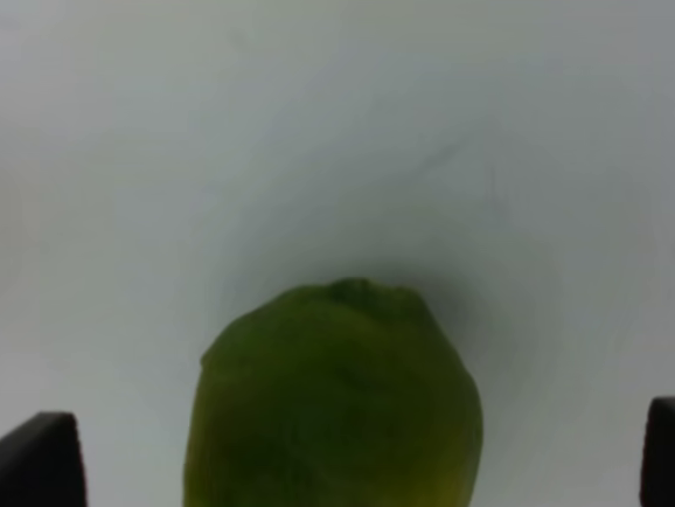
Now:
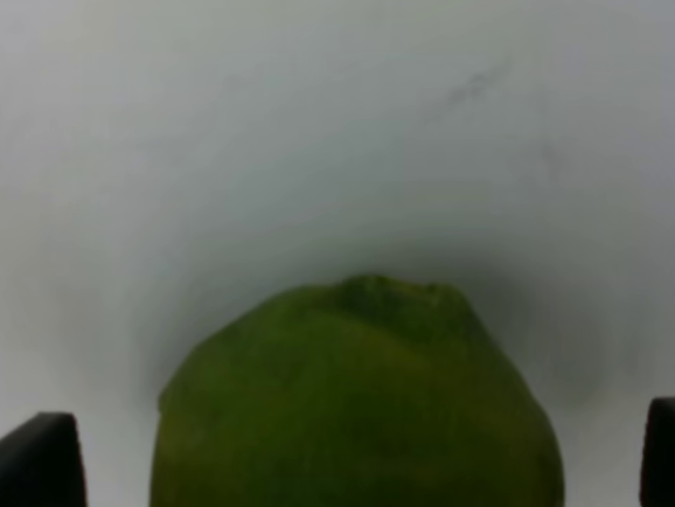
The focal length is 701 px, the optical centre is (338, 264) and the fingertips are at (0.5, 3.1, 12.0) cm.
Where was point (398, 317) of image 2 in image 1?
[373, 306]
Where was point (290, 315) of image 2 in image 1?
[293, 306]
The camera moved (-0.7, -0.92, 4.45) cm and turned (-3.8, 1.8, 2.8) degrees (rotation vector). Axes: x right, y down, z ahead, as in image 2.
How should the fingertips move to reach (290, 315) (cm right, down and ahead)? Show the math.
Same point in image 1: (293, 306)
Lens distortion: small
Corrected for the turn = (293, 306) rotated by (3.8, -1.8, -2.8) degrees = (272, 262)
Disparity in y = 262 - 315 = -53 px
Pixels from centre = 262 - 264 = -2 px
Depth = (focal length * move down - pixels from centre * move ahead) / disparity = (701 * (-0.92) - (-2) * 4.45) / (-53) = (-644.92 - (-8.9)) / (-53) = -636.02 / (-53) = 12.0 cm
Right of the camera = (x - centre x) * depth / focal length = (290 - 338) * 12.0 / 701 = -0.8 cm
Down from the camera = (y - centre y) * depth / focal length = (315 - 264) * 12.0 / 701 = 0.9 cm
From the fingertips = (right, down, depth) - fingertips = (-0.8, 0.9, 12.0) - (0.5, 3.1, 12.0) = (-1.3, -2.2, 0.0) cm
Between the fingers? no
